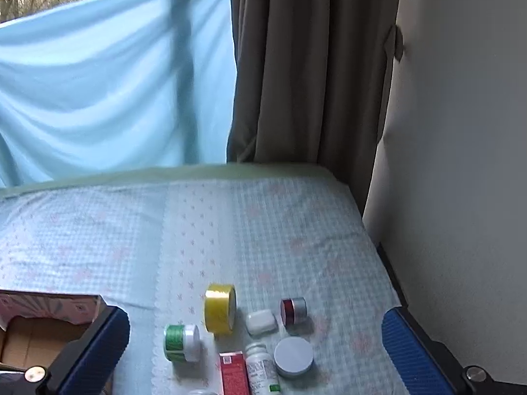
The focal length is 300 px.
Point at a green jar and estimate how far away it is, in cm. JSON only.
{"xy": [182, 342], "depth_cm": 46.2}
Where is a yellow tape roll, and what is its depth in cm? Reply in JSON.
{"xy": [221, 308], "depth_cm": 48.8}
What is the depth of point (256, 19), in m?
0.63
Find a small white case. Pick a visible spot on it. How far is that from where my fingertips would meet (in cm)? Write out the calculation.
Where the fingertips would meet: pixel (256, 307), depth ≈ 12.9 cm
Small white case: pixel (261, 321), depth ≈ 53.9 cm
Forward = object depth − fingertip depth = 53.9 − 12.9 = 41.0 cm
Right of the fingertips ≈ 1.3 cm
Down from the fingertips ≈ 14.5 cm
Straight-line distance = √(forward² + right² + down²) = √(41.0² + 1.3² + 14.5²) = 43.5 cm
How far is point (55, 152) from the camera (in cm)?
103.3
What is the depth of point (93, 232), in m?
0.71
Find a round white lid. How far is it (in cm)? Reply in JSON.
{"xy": [293, 357], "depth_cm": 47.6}
